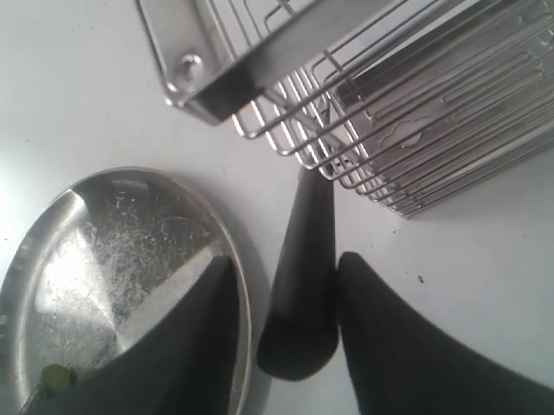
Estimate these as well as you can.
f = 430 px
Operator: In this picture, how far from the camera is the knife at (302,286), in cm?
Robot: Its depth is about 11.0 cm.
Operator: Estimate how far from the lens the holder at (294,47) is. Measure in cm.
Robot: That's 9.0 cm.
Operator: Of the point at (450,233) and the plate at (61,277), which has the smaller depth?
Robot: The point at (450,233).
Operator: 70 cm: is the point at (403,30) farther than that from the camera? Return a boolean.
Robot: False
Operator: I'm trying to figure out how much farther back the point at (93,266) is than the point at (276,227). Any idea, in cm?
Robot: Roughly 5.9 cm farther from the camera.
Operator: what is distance between the holder at (294,47) and the knife at (302,286)
Measure in cm.
Robot: Close to 5.8 cm.
Operator: From this vantage point, how far off is the point at (278,185), in cm?
Robot: That's 31.5 cm.
